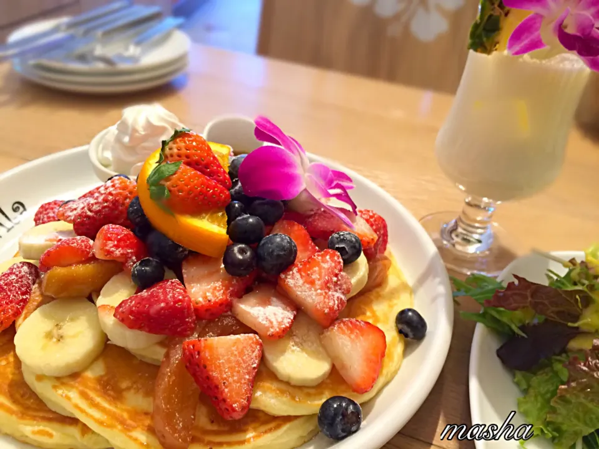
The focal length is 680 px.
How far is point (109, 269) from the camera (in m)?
0.315
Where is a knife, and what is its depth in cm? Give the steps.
Position in the image: (90, 28)
Edges: (0, 61), (161, 10)
Size in the image = √((161 − 0)² + (61 − 10)²) = 169 px
Actual size ≈ 13.4 cm
Distance = focal length × actual size ÷ size in the image = 680 × 13.4 ÷ 169 = 53.9 cm
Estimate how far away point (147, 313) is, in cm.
28.6
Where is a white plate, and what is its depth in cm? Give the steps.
Position in the image: (145, 63)
Edges: (7, 41), (185, 56)
Size in the image = √((185 − 7)² + (56 − 41)²) = 179 px
Actual size ≈ 14.7 cm
Distance = focal length × actual size ÷ size in the image = 680 × 14.7 ÷ 179 = 55.8 cm
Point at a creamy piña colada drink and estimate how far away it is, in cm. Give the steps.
Position in the image: (510, 123)
Edges: (463, 188), (560, 54)
Size in the image = √((560 − 463)² + (188 − 54)²) = 165 px
Actual size ≈ 9.0 cm
Distance = focal length × actual size ÷ size in the image = 680 × 9.0 ÷ 165 = 37.1 cm
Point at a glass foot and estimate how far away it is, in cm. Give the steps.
Position in the image: (467, 249)
Edges: (420, 223), (510, 262)
Size in the image = √((510 − 420)² + (262 − 223)²) = 98 px
Actual size ≈ 6.0 cm
Distance = focal length × actual size ÷ size in the image = 680 × 6.0 ÷ 98 = 41.6 cm
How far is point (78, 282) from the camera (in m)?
0.308
